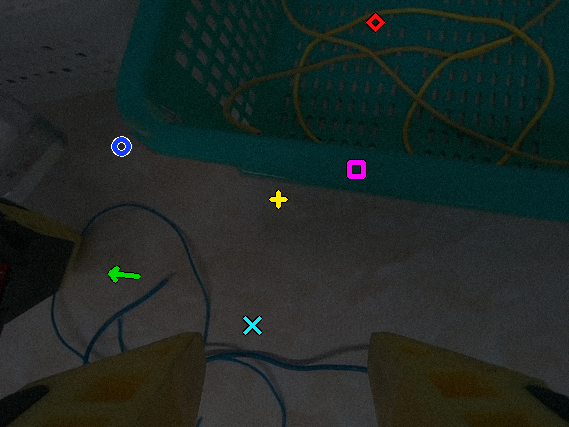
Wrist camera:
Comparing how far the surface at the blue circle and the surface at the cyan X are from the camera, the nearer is the surface at the cyan X.
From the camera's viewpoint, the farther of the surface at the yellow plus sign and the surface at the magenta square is the surface at the yellow plus sign.
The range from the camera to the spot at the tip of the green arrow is 24.4 centimetres.
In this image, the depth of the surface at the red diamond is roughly 24.8 centimetres.
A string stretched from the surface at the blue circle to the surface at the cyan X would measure 16.6 centimetres.
